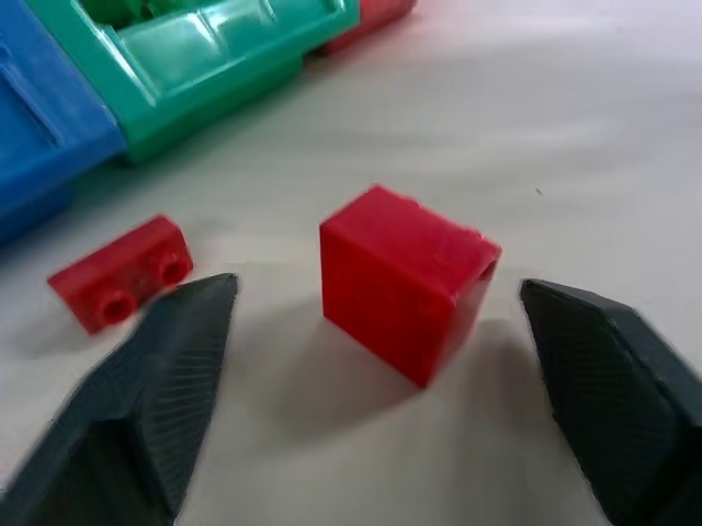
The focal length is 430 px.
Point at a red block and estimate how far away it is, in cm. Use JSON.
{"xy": [403, 278], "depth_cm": 8.8}
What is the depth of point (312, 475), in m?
0.090
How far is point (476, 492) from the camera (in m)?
0.085
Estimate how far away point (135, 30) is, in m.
0.142
